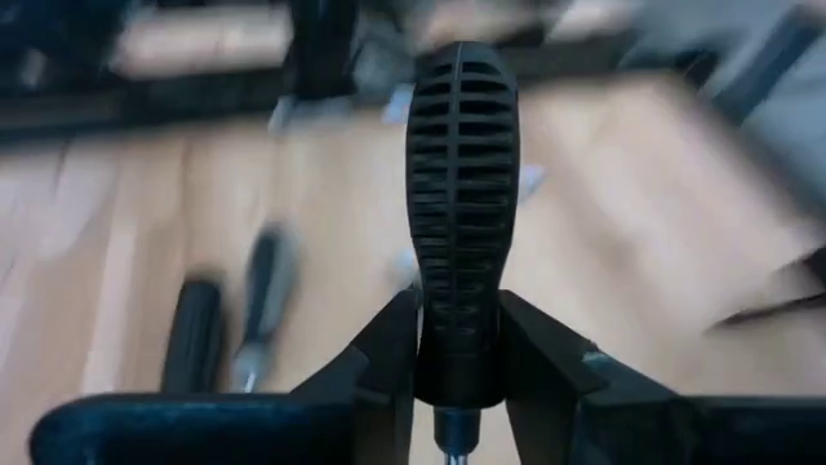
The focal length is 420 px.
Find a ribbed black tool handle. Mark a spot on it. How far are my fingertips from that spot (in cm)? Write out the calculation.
Where the fingertips would meet: at (455, 305), depth ≈ 10.9 cm
Ribbed black tool handle: at (462, 122), depth ≈ 8.3 cm
Ahead = object depth - fingertip depth = 8.3 - 10.9 = -2.6 cm
Right of the fingertips ≈ -0.1 cm
Down from the fingertips ≈ -4.1 cm
Total distance = √(ahead² + right² + down²) = √((-2.6)² + (-0.1)² + (-4.1)²) = 4.9 cm
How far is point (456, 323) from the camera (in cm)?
8.9
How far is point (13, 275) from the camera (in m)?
0.272
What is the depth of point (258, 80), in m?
0.385
